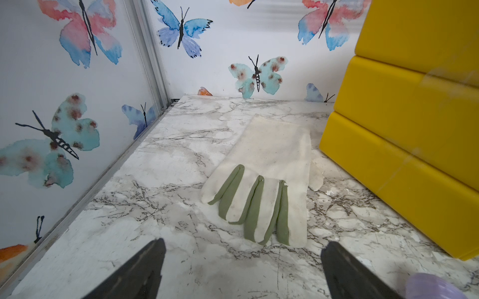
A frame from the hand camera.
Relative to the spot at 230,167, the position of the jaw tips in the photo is lower.
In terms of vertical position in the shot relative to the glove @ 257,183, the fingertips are further down.
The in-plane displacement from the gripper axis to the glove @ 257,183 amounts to 2.2 centimeters to the right and 5.7 centimeters down.
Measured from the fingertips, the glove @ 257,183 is 14.6 centimeters away.
